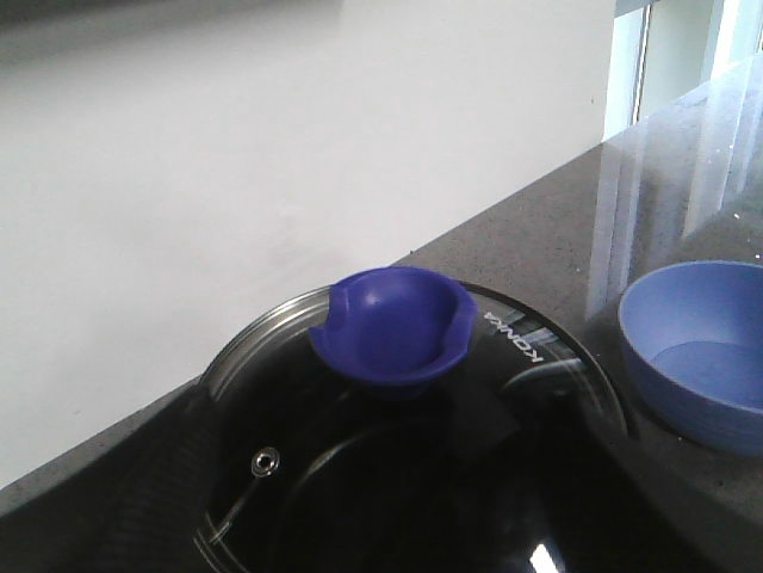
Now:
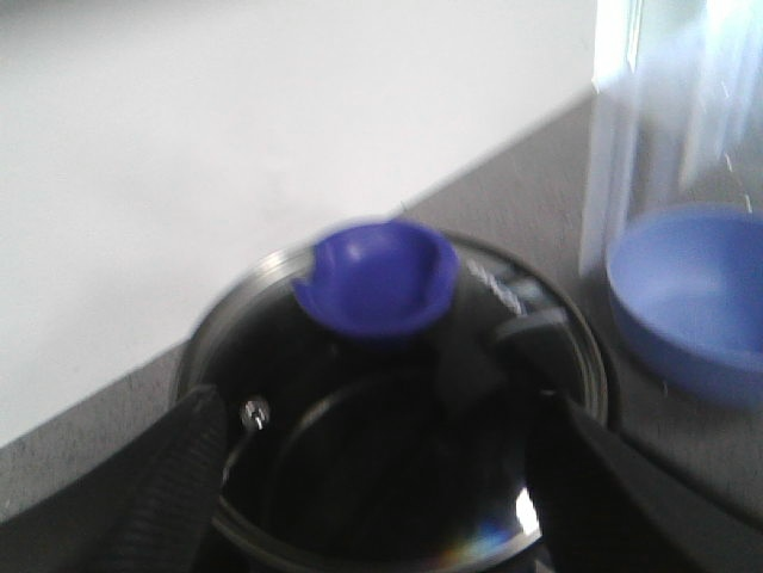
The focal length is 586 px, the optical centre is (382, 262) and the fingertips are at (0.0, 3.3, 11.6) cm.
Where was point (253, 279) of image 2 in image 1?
[265, 324]
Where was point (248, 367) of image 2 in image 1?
[259, 415]
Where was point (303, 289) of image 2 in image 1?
[322, 336]
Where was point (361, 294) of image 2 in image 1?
[378, 341]
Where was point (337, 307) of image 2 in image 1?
[354, 354]
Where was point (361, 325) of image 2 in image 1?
[378, 372]
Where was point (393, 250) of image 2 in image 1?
[410, 297]
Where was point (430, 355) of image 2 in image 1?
[444, 402]
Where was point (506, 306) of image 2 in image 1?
[522, 355]
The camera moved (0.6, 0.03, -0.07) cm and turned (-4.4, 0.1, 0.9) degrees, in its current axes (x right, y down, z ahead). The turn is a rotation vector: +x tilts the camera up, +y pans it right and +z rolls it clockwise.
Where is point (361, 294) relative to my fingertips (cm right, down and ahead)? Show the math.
Match in image 1: (378, 341)
Lens distortion: small
Without the rotation = (378, 341) rotated by (4.4, -0.1, -0.9) degrees = (378, 296)
Shift in x = 378 - 361 = 17 px
Pixels from centre = 378 - 382 = -4 px
Depth = (focal length · move right - pixels from centre · move ahead) / shift = (586 · 0.6 - (-4) · (-0.07)) / 17 = (351.6 - 0.28) / 17 = 351.32 / 17 = 20.7 cm
Right of the camera = (x - centre x) · depth / focal length = (361 - 382) · 20.7 / 586 = -0.7 cm
Down from the camera = (y - centre y) · depth / focal length = (294 - 262) · 20.7 / 586 = 1.1 cm
From the fingertips = (right, down, depth) - fingertips = (-0.7, 1.1, 20.7) - (0.0, 3.3, 11.6) = (-0.7, -2.2, 9.1) cm
Is that point where the fingertips would close? no
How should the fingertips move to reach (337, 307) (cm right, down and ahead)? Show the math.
Match in image 1: (354, 354)
Lens distortion: small
Without the rotation = (354, 354) rotated by (4.4, -0.1, -0.9) degrees = (354, 309)
Shift in x = 354 - 337 = 17 px
Pixels from centre = 354 - 382 = -28 px
Depth = (focal length · move right - pixels from centre · move ahead) / shift = (586 · 0.6 - (-28) · (-0.07)) / 17 = (351.6 - 1.96) / 17 = 349.64 / 17 = 20.6 cm
Right of the camera = (x - centre x) · depth / focal length = (337 - 382) · 20.6 / 586 = -1.6 cm
Down from the camera = (y - centre y) · depth / focal length = (307 - 262) · 20.6 / 586 = 1.6 cm
From the fingertips = (right, down, depth) - fingertips = (-1.6, 1.6, 20.6) - (0.0, 3.3, 11.6) = (-1.6, -1.7, 9.0) cm
Is that point where the fingertips would close? no
